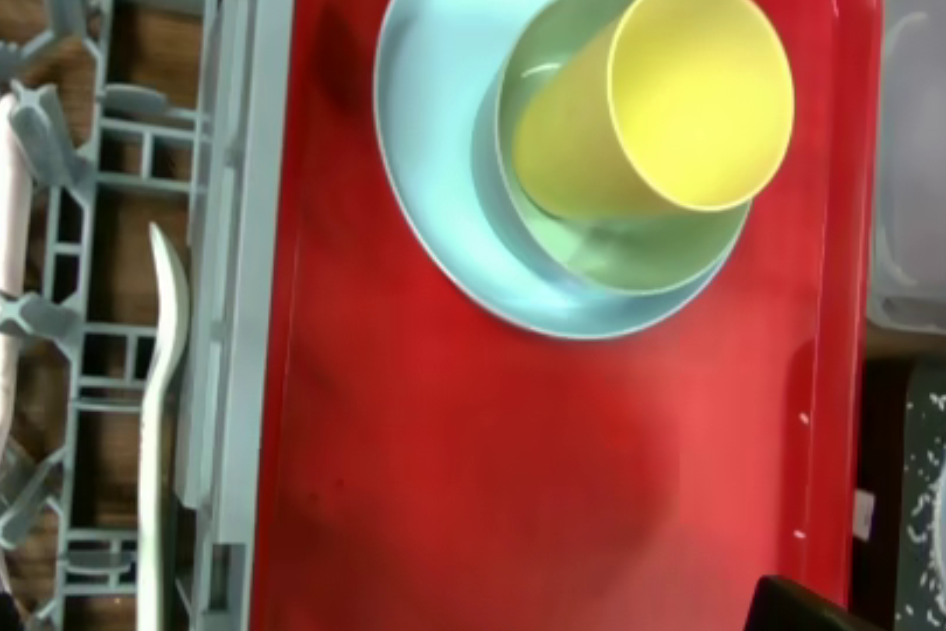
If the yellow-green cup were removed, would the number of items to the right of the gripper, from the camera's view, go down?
yes

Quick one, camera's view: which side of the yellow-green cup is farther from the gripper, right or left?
right

